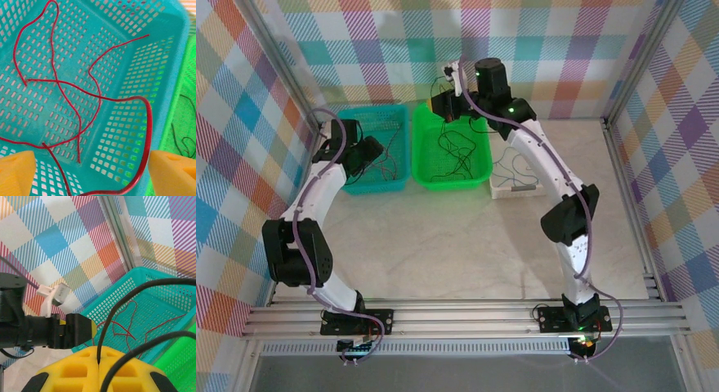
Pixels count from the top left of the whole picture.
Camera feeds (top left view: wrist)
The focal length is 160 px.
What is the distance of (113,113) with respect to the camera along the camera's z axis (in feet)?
0.937

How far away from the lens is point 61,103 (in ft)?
0.848

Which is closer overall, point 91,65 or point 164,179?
point 164,179

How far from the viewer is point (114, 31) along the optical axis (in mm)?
329

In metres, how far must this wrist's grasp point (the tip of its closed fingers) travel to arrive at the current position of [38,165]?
0.136

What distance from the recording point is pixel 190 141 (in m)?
0.388

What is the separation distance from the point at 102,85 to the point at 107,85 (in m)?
0.012

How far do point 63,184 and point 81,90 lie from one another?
5.71 inches

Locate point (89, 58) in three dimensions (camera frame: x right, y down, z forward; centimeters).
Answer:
(-1.6, -7.1, 29.4)

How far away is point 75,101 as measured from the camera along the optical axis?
0.269 metres

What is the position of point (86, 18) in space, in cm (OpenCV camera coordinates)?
(-2.1, -15.2, 30.3)

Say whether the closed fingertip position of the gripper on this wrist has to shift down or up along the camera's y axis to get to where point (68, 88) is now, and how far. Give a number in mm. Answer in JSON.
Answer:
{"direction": "up", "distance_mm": 52}

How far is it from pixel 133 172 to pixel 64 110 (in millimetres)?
136

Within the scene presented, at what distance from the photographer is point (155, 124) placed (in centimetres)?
21.5

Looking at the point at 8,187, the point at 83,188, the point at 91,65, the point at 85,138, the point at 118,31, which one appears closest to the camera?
the point at 8,187

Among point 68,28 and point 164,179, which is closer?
point 164,179

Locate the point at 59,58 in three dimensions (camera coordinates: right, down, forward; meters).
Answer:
(-0.065, -0.066, 0.267)

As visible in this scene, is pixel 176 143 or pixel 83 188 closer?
pixel 83 188

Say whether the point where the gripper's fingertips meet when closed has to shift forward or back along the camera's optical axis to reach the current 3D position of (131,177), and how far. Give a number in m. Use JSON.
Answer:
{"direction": "forward", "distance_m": 0.106}

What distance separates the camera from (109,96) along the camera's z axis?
30.2 centimetres

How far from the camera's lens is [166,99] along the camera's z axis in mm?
228

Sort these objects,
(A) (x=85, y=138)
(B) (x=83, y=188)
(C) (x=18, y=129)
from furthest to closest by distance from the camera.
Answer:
(A) (x=85, y=138)
(C) (x=18, y=129)
(B) (x=83, y=188)

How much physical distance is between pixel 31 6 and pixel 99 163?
0.867 ft

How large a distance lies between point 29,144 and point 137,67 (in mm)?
227

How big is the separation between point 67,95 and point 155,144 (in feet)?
0.493

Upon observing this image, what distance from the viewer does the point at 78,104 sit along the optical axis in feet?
0.890

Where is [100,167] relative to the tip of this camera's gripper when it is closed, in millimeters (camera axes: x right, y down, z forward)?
(7, 69, 148)
